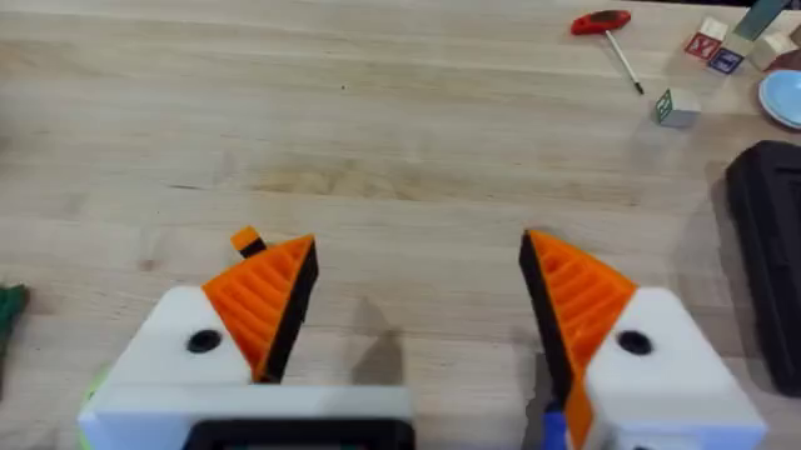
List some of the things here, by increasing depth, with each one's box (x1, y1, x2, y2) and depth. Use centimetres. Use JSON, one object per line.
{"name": "orange and black block", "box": [203, 228, 319, 382], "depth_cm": 14.1}
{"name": "black plastic case", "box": [726, 141, 801, 396], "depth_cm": 42.1}
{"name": "wooden alphabet block", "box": [655, 88, 701, 128], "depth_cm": 49.0}
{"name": "wooden alphabet block", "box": [708, 32, 753, 75], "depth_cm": 52.9}
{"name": "wooden alphabet block", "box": [748, 32, 798, 71], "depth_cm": 53.2}
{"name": "wooden alphabet block", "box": [685, 18, 728, 60], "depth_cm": 53.9}
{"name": "blue object", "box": [708, 48, 743, 74], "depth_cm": 54.0}
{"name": "red screwdriver", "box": [571, 10, 645, 95], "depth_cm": 56.7}

